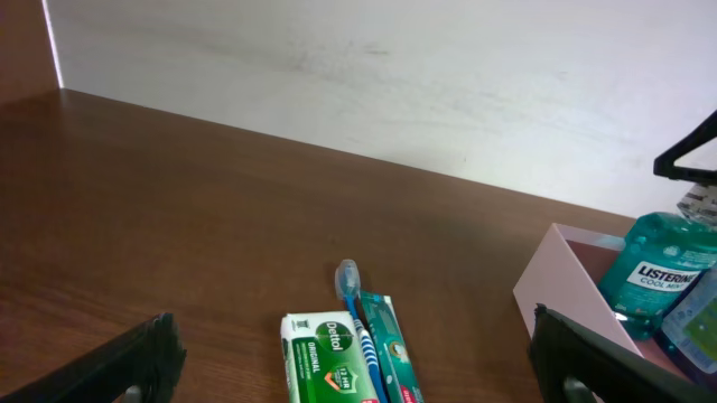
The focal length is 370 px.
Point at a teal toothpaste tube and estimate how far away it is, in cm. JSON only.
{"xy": [397, 369], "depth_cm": 26.3}
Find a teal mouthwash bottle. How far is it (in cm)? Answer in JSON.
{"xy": [668, 253], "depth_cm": 30.1}
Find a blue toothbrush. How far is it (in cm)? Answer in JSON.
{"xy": [347, 280], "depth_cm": 33.0}
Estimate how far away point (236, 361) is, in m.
0.264
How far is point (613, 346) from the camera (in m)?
0.071
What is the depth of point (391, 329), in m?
0.297
